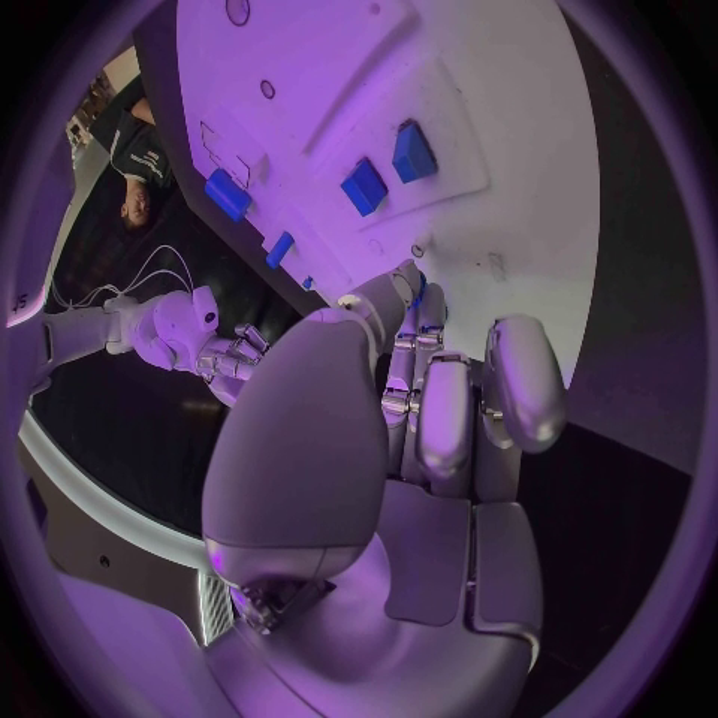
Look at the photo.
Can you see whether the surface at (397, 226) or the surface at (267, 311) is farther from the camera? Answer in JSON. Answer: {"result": "surface at (267, 311)"}
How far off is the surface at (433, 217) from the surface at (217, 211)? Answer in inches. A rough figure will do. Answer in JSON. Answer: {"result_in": 19}
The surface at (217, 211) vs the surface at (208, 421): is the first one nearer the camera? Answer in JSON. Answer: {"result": true}
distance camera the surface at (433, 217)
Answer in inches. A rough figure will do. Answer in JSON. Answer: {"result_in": 4}
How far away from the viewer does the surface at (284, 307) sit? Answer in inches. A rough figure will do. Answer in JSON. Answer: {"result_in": 46}
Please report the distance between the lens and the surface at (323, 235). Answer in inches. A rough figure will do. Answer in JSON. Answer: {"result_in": 8}
